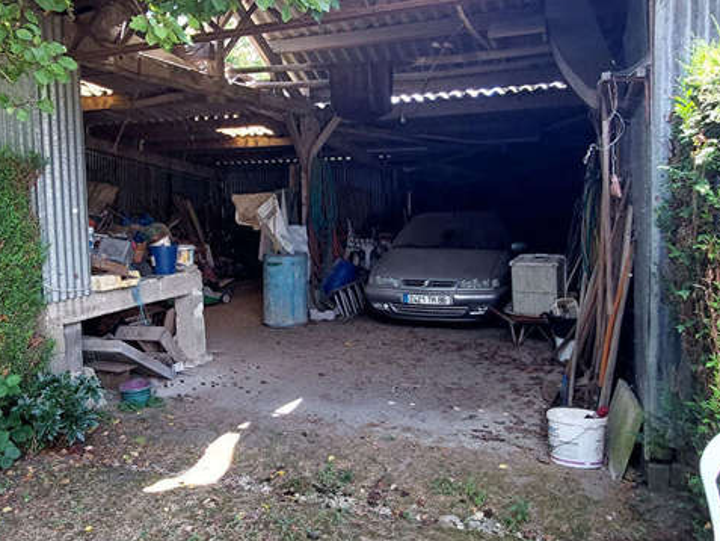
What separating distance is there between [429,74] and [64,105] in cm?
467

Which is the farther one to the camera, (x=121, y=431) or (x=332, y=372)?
(x=332, y=372)

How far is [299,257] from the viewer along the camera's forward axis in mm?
9052

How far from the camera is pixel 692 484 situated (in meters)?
2.92

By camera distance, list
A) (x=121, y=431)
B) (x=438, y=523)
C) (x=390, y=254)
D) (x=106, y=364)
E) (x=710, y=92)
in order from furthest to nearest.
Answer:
(x=390, y=254)
(x=106, y=364)
(x=121, y=431)
(x=438, y=523)
(x=710, y=92)

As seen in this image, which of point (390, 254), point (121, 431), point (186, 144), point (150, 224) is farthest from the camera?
point (186, 144)

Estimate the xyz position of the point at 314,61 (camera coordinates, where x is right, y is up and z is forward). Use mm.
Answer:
(-621, 2609, 7732)

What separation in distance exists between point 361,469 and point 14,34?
3.42 metres

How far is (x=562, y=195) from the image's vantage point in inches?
547

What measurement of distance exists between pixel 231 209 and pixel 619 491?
11.3 metres

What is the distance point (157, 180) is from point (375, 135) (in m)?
4.52

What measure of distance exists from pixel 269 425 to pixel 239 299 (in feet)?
19.3

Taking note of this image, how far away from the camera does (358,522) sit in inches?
136

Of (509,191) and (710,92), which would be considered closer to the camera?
(710,92)

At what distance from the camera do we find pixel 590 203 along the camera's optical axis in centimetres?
702

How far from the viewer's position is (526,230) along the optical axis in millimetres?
13600

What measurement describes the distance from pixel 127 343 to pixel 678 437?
4.72 m

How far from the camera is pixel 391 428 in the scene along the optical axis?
4.91 metres

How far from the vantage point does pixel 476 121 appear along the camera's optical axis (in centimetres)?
1110

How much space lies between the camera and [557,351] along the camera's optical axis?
24.1 ft

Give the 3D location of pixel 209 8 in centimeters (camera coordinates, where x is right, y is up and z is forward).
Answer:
(-94, 159, 368)

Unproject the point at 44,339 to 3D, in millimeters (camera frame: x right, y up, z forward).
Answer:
(-2528, -540, 4741)

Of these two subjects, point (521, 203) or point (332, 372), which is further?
point (521, 203)
